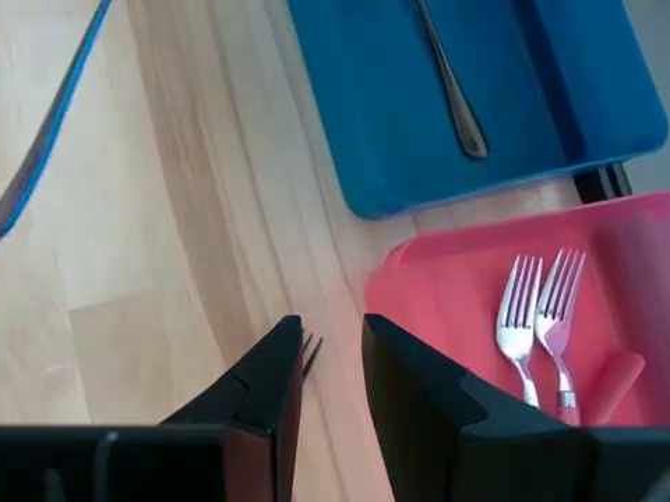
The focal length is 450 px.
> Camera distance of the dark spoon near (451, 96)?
The z-distance from the camera to the dark spoon near (451, 96) is 312mm.
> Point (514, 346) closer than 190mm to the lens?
no
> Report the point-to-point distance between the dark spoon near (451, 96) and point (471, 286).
The 3D distance between the dark spoon near (451, 96) and point (471, 286) comes to 128mm.
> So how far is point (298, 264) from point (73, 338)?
The segment joining point (298, 264) and point (73, 338) has a length of 128mm.
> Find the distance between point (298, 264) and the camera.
In camera coordinates, point (298, 264) has a depth of 266mm.
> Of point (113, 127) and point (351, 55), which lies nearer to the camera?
Comparing point (113, 127) and point (351, 55), the smaller distance from the camera belongs to point (113, 127).
